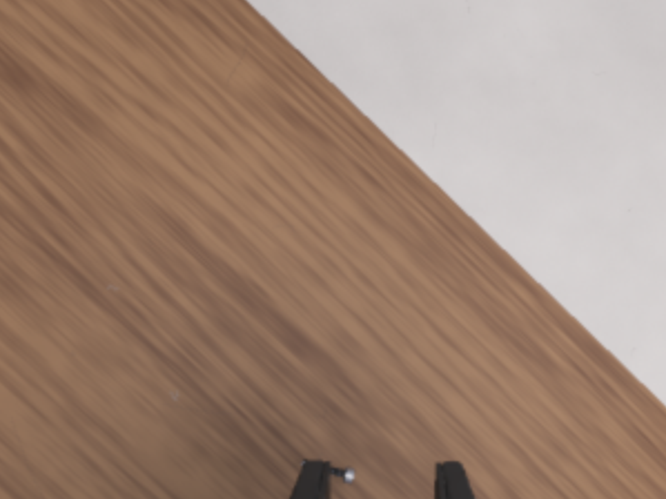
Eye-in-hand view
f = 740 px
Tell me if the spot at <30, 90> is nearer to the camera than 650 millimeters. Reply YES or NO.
YES
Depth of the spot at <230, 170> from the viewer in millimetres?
271 millimeters
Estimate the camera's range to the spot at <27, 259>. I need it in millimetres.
258 millimeters
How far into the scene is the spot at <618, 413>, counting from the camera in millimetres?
270 millimeters
